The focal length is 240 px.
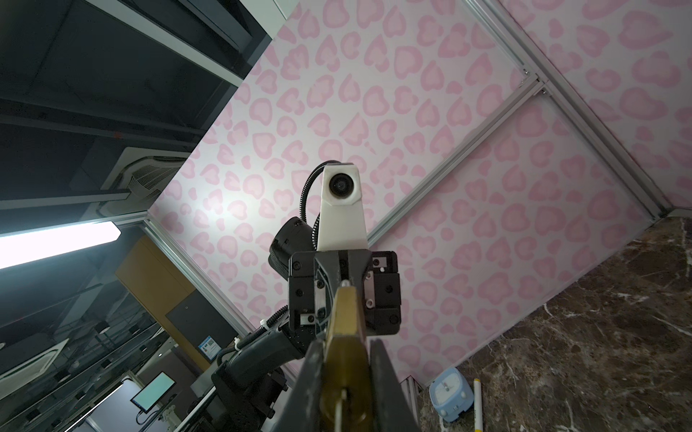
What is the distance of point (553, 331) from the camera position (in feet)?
1.707

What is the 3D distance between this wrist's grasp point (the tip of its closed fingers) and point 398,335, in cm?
72.3

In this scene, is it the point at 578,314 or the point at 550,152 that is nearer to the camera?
the point at 578,314

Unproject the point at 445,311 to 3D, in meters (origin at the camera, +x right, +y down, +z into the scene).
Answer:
(0.292, 0.257, 0.701)

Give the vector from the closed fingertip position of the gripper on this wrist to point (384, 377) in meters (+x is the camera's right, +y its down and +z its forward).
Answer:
(0.012, -0.009, -0.027)

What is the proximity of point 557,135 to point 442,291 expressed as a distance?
0.461 meters

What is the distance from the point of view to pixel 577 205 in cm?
60.2

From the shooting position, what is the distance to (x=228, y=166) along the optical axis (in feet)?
2.396

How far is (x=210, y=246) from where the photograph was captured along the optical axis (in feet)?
2.554

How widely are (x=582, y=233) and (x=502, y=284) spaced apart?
0.223m

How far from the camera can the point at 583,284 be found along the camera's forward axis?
546 millimetres

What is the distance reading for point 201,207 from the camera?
763mm

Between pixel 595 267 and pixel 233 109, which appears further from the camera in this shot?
pixel 233 109

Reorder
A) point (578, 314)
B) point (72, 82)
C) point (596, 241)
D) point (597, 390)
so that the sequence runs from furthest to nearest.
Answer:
point (72, 82)
point (596, 241)
point (578, 314)
point (597, 390)

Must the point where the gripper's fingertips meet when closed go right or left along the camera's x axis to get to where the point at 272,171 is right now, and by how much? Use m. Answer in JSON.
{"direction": "left", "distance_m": 0.210}

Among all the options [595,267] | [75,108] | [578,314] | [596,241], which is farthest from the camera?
[75,108]

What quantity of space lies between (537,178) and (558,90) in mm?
187

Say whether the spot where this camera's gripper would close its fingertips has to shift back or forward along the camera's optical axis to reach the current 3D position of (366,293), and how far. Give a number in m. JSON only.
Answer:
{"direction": "forward", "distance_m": 0.109}

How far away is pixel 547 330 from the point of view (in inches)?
20.87

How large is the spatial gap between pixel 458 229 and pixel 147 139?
2677 mm

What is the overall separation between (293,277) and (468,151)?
552 millimetres

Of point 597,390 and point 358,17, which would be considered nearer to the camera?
point 597,390

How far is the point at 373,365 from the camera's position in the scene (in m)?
0.073

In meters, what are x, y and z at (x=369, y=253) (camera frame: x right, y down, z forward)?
(0.021, 0.029, 0.202)

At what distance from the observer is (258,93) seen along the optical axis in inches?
26.85

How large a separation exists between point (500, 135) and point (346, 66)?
0.426 meters

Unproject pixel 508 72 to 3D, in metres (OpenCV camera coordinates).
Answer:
(0.391, -0.325, 0.577)
